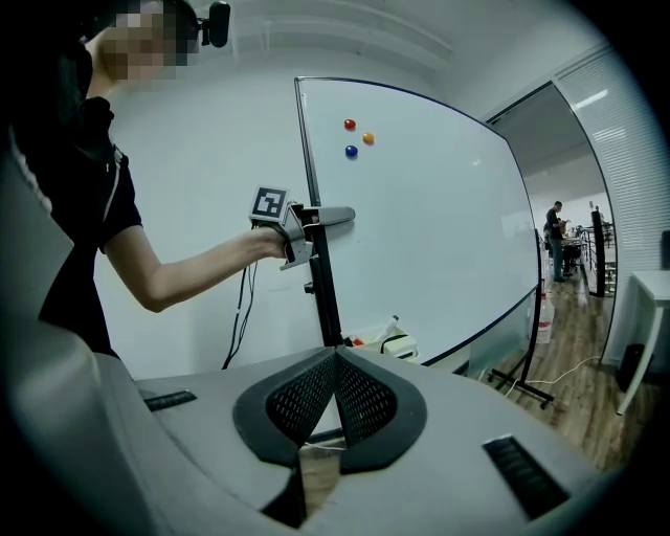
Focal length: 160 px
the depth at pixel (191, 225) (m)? 0.604 m.
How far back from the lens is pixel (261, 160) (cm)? 68.0 cm.
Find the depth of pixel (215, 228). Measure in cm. 63.5 cm.
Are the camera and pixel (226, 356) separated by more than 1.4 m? No.
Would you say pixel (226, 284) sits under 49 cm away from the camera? No.
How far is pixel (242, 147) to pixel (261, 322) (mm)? 919 mm.
